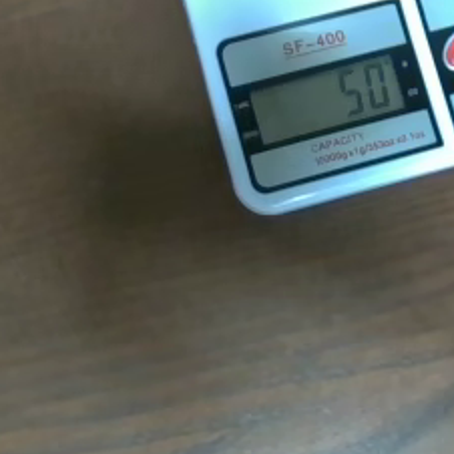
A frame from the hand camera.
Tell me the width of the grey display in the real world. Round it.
About 2 centimeters.
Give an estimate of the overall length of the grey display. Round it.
It comes to about 5 centimeters.
